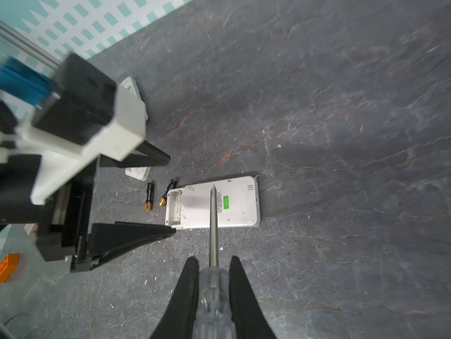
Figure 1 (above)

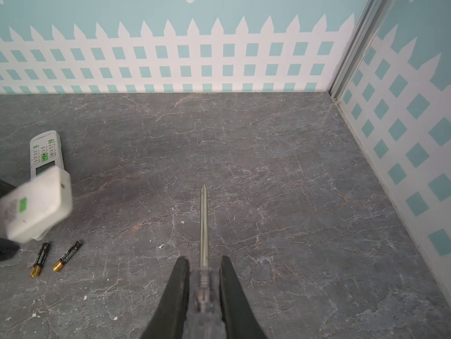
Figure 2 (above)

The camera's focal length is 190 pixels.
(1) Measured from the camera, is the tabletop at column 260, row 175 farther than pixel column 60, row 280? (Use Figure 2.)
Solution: yep
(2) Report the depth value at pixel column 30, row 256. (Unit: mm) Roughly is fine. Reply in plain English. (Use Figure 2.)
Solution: Around 267 millimeters.
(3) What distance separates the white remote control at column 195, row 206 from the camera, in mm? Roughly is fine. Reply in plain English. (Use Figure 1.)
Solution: 256 millimeters or so.
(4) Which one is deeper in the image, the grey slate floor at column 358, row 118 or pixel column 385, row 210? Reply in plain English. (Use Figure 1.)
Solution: It's the grey slate floor at column 358, row 118.
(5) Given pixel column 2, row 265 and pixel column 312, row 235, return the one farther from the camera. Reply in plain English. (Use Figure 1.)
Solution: Pixel column 2, row 265.
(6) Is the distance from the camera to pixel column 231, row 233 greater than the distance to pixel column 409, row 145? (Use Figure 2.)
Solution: nope
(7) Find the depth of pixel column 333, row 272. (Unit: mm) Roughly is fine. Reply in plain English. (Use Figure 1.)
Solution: I'd estimate 192 millimeters.
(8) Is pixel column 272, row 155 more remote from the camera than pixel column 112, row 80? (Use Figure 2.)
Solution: nope
